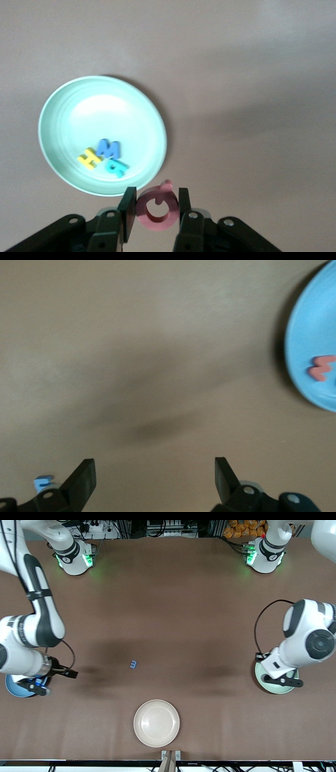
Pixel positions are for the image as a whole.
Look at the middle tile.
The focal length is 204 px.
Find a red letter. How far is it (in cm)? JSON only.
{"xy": [321, 367], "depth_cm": 25.7}
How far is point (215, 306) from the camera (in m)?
0.252
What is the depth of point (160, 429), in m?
0.298
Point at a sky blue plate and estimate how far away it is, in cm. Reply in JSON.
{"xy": [315, 328], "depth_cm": 25.1}
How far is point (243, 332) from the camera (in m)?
0.259
